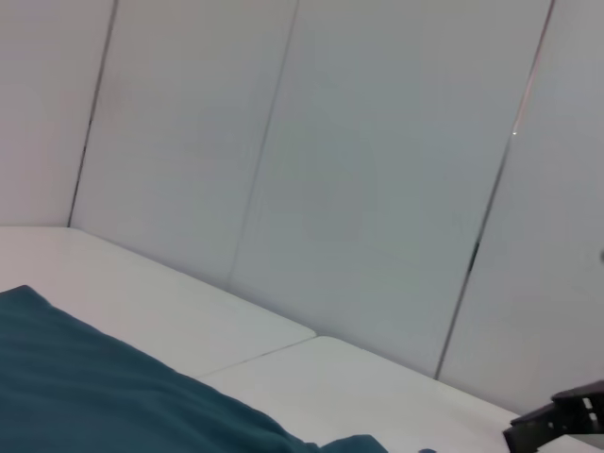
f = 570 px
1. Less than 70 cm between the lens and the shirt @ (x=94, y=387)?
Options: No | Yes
Yes
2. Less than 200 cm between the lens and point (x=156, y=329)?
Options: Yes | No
Yes
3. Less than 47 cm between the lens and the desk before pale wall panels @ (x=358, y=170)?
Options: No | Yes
No
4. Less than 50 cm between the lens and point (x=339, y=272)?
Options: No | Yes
No
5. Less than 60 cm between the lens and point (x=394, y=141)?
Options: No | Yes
No
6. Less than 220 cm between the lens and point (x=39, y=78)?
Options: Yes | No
Yes
